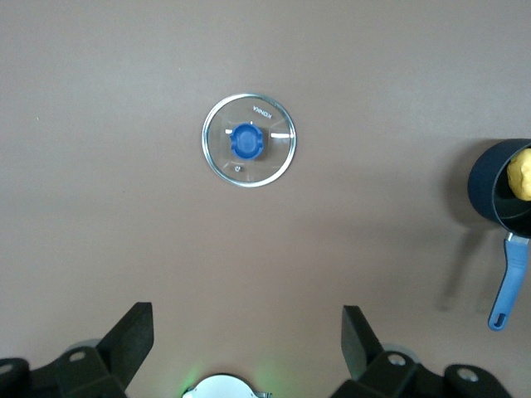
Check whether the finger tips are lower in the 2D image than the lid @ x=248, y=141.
yes

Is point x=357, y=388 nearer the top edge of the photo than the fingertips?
no

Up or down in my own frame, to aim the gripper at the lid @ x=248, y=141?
up

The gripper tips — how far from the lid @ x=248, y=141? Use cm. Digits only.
41

